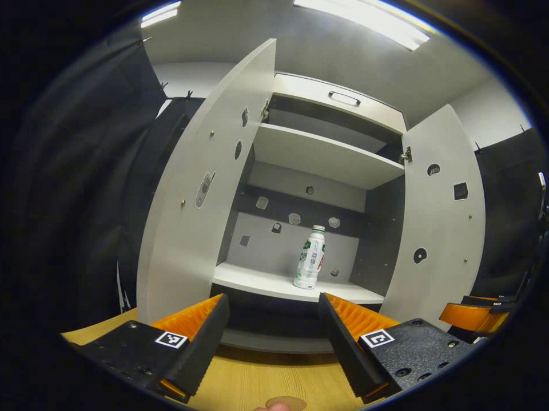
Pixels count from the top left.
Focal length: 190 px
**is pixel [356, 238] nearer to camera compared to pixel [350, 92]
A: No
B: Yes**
A

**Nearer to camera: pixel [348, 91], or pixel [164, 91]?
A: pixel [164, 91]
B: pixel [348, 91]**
B

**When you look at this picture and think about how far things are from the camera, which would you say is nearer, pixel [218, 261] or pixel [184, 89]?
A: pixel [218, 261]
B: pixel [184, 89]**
A

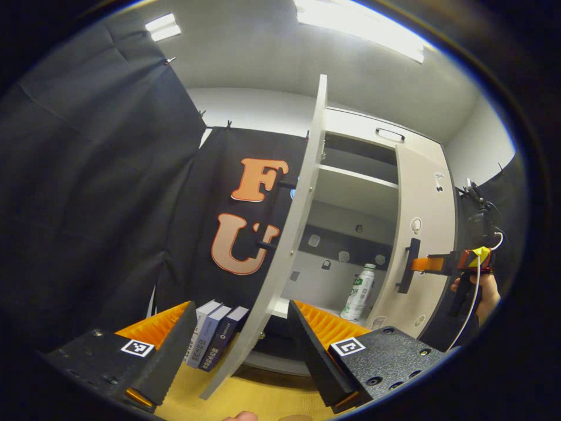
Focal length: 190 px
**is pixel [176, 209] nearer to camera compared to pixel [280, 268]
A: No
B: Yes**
A

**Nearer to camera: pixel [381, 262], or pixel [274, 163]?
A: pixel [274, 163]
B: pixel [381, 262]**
B

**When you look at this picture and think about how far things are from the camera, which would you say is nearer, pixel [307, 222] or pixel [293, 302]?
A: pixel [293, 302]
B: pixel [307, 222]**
A

